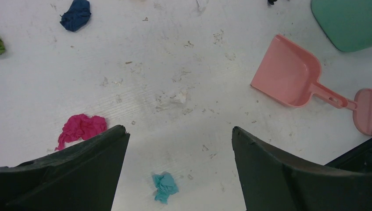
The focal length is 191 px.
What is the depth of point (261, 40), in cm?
42.6
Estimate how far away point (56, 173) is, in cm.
6.9
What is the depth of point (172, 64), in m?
0.37
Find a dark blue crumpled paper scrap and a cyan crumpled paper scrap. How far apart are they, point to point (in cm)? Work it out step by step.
Dark blue crumpled paper scrap: pixel (76, 14), depth ~ 31.7 cm
Cyan crumpled paper scrap: pixel (165, 186), depth ~ 32.3 cm
Gap across the image ~ 32.8 cm
Depth gap = 32.3 - 31.7 = 0.6 cm
Straight-line distance = sqrt(gap across the image**2 + depth gap**2) = sqrt(32.8**2 + 0.6**2) = 32.8 cm
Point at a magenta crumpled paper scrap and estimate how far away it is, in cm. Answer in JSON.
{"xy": [81, 127], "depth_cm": 30.8}
